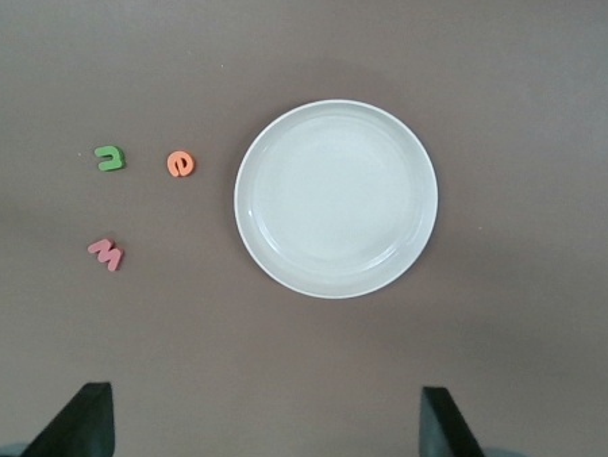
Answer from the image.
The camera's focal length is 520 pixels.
**Which is farther out, the spot at pixel [310, 214] or the spot at pixel [427, 456]? Answer in a sentence.**
It would be the spot at pixel [310, 214].

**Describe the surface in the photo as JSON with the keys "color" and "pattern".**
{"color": "greyish brown", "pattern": "plain"}

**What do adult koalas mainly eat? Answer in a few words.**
Eucalyptus leaves

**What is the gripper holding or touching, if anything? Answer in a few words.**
Nothing, it's empty

**Say the depth of the beige plate at [337, 199]. Answer in a sentence.**
I'd estimate 528 mm.

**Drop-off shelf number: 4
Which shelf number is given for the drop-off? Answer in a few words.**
Shelf 4

**How far away from the viewer does the spot at pixel [154, 148] sit? Tell me briefly.**
About 523 mm.

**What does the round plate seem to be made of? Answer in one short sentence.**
It looks like smooth ceramic or hard plastic.

**Find the distance between the beige plate at [337, 199] and the spot at pixel [426, 64]. Tell me briefly.**
157 mm or so.

